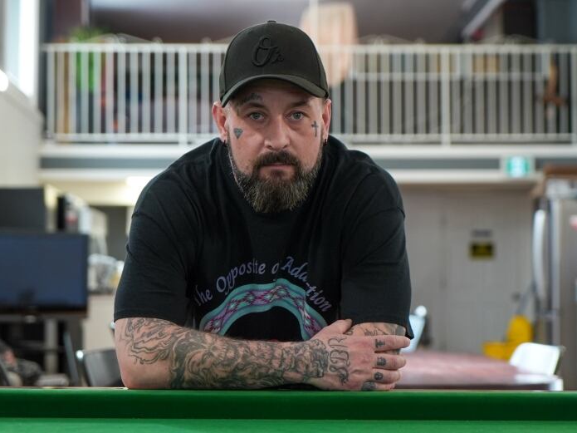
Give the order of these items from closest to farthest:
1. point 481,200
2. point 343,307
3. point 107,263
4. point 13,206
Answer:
point 343,307
point 13,206
point 107,263
point 481,200

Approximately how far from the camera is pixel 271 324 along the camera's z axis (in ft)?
7.25

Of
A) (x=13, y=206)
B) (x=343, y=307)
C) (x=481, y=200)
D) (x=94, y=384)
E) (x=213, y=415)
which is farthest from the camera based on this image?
(x=481, y=200)

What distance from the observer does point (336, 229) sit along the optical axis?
216cm

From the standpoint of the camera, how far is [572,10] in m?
11.7

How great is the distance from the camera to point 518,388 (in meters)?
2.99

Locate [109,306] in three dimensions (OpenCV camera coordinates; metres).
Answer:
(-1.77, 0.88, 8.96)

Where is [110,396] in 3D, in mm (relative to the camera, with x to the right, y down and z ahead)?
(-337, 342, 1728)

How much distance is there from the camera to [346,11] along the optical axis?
1245cm

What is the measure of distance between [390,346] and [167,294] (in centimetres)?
52

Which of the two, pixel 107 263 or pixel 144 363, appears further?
pixel 107 263

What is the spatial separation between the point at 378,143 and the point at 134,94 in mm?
3042

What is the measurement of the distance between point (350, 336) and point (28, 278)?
5132mm

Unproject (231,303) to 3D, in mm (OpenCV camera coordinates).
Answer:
(-137, 209, 2183)

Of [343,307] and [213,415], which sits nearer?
[213,415]

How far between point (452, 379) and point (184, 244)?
4.62ft

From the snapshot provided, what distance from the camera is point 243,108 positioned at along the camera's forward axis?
6.93 ft

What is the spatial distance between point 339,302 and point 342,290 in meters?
0.10

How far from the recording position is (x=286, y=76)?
6.68 feet

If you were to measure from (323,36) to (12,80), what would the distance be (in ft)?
14.4

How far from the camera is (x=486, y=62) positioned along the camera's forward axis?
12284 mm

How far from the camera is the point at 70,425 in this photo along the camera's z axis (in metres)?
1.65

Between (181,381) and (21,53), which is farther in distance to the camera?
(21,53)
